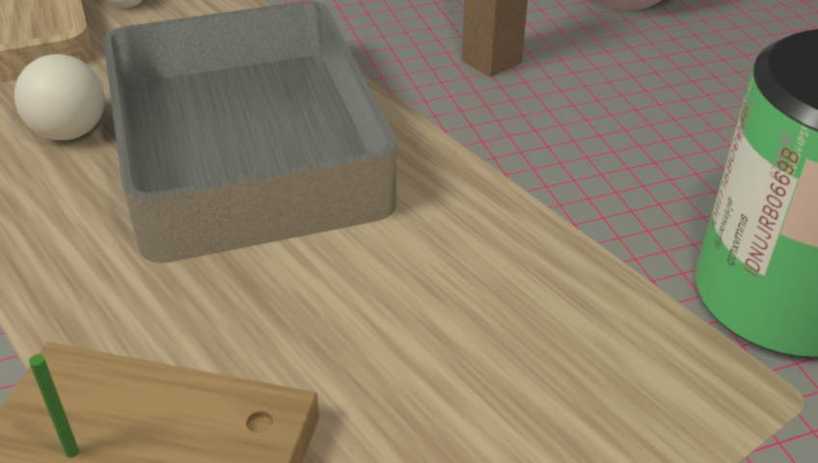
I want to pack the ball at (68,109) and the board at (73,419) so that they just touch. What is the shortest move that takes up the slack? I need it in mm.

142

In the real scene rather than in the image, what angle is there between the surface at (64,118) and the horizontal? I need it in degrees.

88

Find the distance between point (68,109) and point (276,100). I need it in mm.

106

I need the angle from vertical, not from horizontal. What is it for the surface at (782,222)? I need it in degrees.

0

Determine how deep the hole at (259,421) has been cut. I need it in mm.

3

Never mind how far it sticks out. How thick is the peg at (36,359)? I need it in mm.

5

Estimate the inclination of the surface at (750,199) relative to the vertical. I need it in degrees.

0

